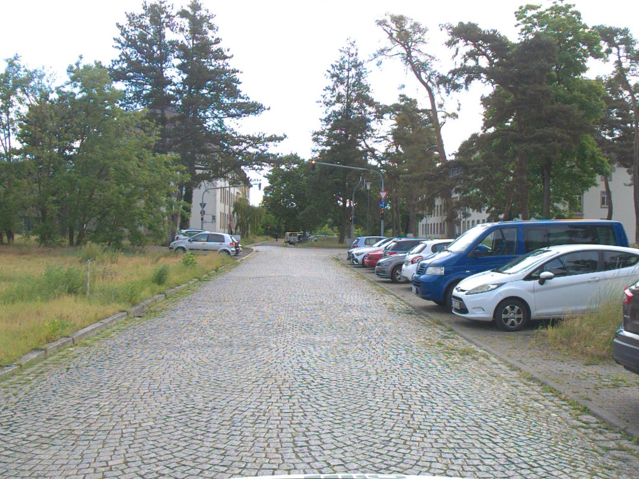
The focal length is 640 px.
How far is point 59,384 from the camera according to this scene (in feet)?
21.7

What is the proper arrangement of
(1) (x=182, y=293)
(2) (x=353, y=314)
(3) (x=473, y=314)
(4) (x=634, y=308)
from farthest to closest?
1. (1) (x=182, y=293)
2. (2) (x=353, y=314)
3. (3) (x=473, y=314)
4. (4) (x=634, y=308)

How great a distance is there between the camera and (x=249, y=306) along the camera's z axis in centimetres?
1381

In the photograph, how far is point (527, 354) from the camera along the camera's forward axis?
9122mm

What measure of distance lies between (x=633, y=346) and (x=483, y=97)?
3256 cm

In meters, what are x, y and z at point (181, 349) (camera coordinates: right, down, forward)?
(-1.88, 1.42, 8.81)

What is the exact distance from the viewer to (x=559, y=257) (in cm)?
1174

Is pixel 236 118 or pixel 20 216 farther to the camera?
pixel 236 118

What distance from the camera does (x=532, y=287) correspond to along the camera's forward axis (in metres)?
11.5

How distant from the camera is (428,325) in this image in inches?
478

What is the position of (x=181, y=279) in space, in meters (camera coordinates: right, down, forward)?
(-4.18, 1.15, 19.55)

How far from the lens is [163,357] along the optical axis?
8177 mm

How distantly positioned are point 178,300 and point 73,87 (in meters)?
23.7

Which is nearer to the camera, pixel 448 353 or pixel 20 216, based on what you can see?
pixel 448 353

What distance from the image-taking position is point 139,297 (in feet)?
45.0

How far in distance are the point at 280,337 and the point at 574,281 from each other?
5.52 metres

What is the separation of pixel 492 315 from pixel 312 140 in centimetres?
6926

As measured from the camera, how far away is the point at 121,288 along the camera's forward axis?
1384cm

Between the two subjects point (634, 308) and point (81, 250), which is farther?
point (81, 250)

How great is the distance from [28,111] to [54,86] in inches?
114

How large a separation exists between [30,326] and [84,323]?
1.12 m

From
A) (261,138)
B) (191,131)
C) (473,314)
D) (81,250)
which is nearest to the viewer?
(473,314)

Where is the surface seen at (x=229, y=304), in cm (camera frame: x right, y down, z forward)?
(-200, 137, 1425)
